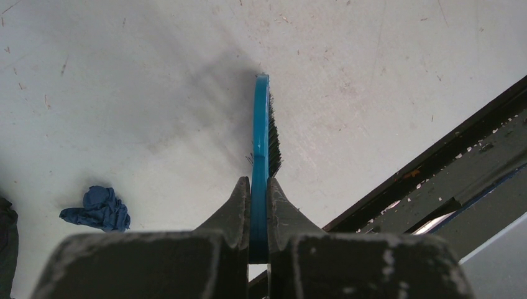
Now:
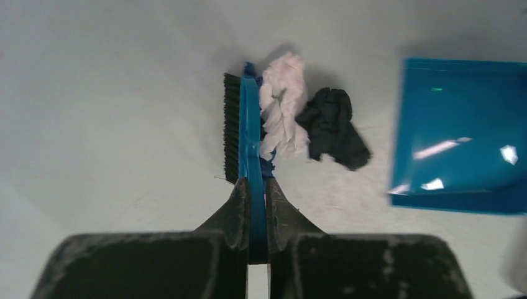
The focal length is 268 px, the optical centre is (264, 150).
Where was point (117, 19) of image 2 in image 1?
out of view
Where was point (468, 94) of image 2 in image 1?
out of view
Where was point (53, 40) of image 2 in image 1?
out of view
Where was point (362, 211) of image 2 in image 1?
[322, 26]
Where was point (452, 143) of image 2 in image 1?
out of view
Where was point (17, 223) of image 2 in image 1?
out of view
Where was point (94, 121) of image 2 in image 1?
out of view
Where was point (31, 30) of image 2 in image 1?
out of view
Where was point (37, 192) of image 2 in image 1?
out of view
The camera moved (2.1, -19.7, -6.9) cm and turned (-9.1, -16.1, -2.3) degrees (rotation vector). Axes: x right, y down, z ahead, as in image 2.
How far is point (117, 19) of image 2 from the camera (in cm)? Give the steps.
In image 1: out of view, so can't triangulate
Depth by eye ≈ 21.4 cm
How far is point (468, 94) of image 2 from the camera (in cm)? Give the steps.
In image 1: out of view, so can't triangulate
Depth by eye ≈ 20.5 cm
